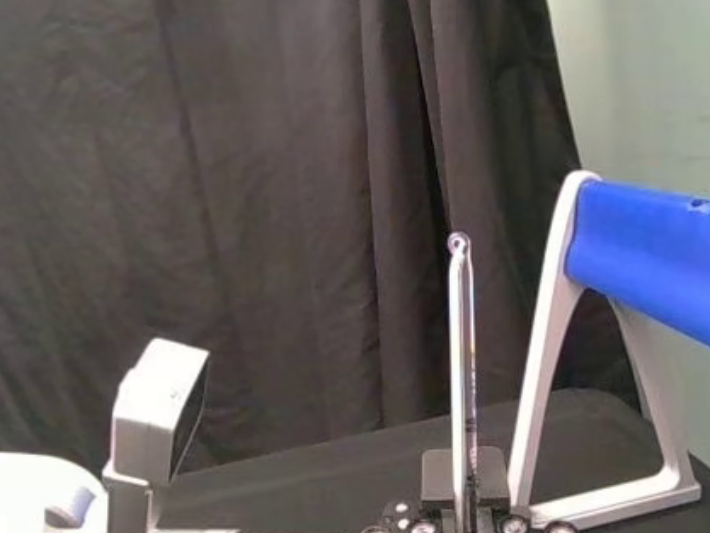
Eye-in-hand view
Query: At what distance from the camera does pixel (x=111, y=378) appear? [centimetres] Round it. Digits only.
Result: 136
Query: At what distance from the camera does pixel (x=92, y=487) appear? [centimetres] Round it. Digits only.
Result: 40
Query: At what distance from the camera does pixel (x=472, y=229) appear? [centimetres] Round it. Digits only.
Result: 87
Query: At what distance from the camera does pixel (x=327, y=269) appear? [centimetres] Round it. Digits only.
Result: 114
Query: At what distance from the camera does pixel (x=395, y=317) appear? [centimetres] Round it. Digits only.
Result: 102
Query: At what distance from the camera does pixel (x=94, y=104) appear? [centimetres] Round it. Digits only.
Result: 124
